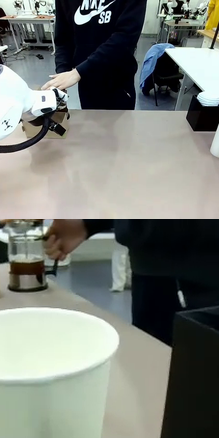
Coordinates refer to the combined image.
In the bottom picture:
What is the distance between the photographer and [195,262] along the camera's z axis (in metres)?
0.68

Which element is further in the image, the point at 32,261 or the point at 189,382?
the point at 32,261

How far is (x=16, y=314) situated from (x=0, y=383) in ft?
0.26

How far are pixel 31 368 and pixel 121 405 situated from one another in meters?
0.22

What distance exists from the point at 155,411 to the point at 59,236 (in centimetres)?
57.5

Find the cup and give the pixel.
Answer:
(23, 435)

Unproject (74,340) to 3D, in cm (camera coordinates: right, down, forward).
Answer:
(-2.0, 0.7, 21.1)

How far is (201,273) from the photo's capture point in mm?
683

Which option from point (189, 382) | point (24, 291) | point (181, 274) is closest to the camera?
point (189, 382)

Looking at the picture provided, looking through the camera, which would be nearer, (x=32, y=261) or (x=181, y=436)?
(x=181, y=436)

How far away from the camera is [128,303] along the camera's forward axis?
13.423 ft

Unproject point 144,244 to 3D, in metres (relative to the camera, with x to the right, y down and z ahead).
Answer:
(0.070, -0.161, 0.716)

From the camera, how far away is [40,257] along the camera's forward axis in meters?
0.90

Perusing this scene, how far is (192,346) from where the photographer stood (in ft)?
0.91

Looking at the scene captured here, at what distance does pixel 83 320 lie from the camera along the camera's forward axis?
206 millimetres

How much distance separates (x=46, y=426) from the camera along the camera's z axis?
5.77 inches

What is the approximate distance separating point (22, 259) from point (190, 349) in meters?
0.69

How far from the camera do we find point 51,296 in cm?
84.6
